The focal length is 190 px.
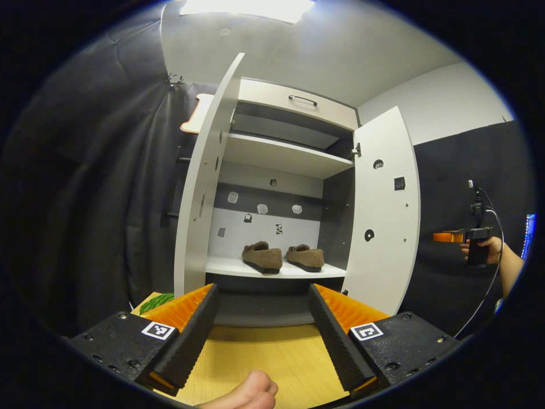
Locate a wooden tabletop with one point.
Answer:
(265, 364)

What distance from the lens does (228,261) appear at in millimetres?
571

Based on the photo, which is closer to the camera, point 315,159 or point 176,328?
point 176,328

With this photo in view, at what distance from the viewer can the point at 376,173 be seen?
474 millimetres

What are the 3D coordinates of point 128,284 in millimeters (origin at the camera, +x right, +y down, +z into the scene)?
(-657, 417, 552)

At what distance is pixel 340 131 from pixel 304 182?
306 millimetres

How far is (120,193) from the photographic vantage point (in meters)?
0.55

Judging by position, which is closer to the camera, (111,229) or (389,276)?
(389,276)

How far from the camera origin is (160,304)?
428 mm

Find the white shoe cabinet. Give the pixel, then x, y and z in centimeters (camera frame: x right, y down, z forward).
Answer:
[276,153], at (1.6, -20.2, 61.2)

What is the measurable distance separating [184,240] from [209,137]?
0.567ft

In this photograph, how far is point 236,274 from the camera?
0.44 meters

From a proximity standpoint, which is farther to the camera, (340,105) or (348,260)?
(340,105)

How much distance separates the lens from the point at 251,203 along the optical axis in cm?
74.7

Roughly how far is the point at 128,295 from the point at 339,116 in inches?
50.06

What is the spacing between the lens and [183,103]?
0.76 meters

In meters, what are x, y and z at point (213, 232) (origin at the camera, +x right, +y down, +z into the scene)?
(-0.238, 0.129, 0.700)

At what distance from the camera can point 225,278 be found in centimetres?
66.3

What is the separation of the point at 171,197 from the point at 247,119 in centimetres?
51.7
